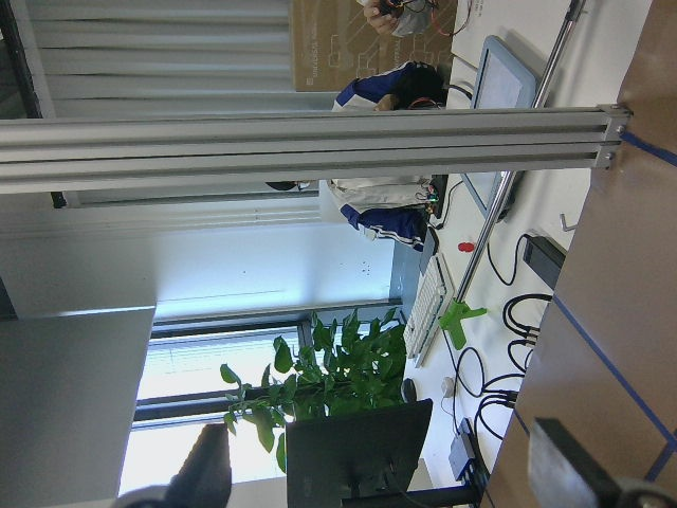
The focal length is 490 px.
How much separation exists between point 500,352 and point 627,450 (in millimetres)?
447

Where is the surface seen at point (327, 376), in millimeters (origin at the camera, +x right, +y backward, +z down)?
(-83, -3065, 761)

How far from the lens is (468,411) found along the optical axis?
1194 mm

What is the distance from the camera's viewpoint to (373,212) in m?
1.641

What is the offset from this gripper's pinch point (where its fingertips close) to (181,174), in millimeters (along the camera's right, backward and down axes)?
(-163, -308, -134)

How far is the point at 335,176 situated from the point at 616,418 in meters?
0.435

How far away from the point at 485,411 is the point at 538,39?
739 mm

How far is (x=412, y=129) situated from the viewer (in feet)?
1.604

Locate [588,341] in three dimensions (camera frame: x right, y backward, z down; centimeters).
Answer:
(31.1, -61.8, 11.0)

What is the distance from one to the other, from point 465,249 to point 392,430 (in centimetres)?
42.8

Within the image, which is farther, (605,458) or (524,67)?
(524,67)

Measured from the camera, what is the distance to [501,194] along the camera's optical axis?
848 millimetres

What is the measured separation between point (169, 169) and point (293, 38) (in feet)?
8.120

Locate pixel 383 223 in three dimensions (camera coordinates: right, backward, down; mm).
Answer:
(144, -1656, -102)

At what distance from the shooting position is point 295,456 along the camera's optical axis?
105.2 centimetres

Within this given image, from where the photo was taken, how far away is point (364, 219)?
165.4 centimetres

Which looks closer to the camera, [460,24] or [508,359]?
[508,359]

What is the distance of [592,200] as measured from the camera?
0.588m

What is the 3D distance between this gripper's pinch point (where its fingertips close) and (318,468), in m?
1.026

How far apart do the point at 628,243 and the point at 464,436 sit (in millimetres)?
774

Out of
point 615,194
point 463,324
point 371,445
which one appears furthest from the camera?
point 463,324

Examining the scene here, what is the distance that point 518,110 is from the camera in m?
0.506

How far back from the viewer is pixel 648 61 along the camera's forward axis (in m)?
0.488

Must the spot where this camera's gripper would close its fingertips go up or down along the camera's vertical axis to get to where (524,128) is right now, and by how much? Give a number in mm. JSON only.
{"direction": "up", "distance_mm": 187}

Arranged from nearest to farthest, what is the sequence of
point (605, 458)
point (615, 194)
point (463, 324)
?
point (615, 194) → point (605, 458) → point (463, 324)

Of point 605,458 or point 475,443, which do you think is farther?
point 475,443

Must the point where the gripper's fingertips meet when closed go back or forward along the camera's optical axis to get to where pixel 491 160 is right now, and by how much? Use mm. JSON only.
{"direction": "forward", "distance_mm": 359}
